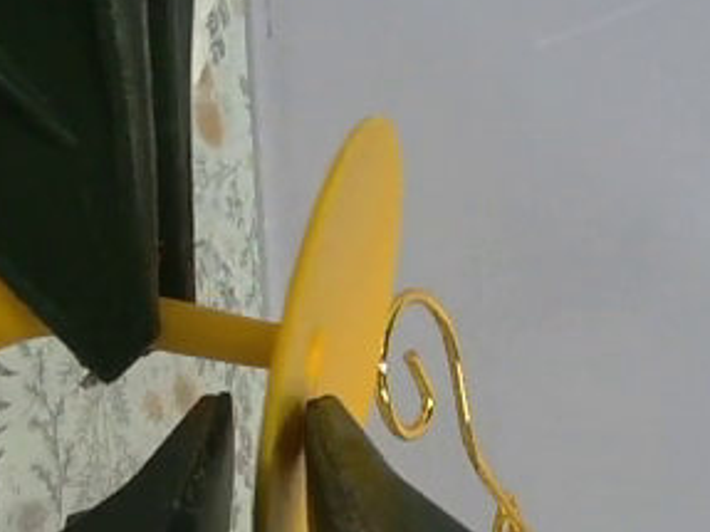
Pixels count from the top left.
Q1. In terms of distance to the camera, which is greater: the point at (592, 236) or the point at (43, 488)? Use a full sentence.
A1. In this photo, of the point at (592, 236) and the point at (43, 488), the more distant one is the point at (592, 236).

Q2. In terms of distance to the camera, which is greater: the point at (6, 374) or the point at (634, 263)? Use a full sentence.
A2. In this photo, of the point at (6, 374) and the point at (634, 263), the more distant one is the point at (634, 263).

Q3. Does the point at (676, 97) sit beyond the 31 centimetres mark from the camera?
A3. Yes.

Q4. Next, the distance between the point at (627, 411) and the point at (6, 374). Use a full sentence.
A4. The straight-line distance between the point at (627, 411) and the point at (6, 374) is 41.2 centimetres.

Q5. I'd like the distance from the camera to the point at (659, 87). Use a full sentence.
A5. The camera is separated from the point at (659, 87) by 70.4 centimetres.

Q6. depth from camera for the point at (627, 411)
Use a full sentence.
A6. The estimated depth of the point at (627, 411) from the camera is 67.7 centimetres.

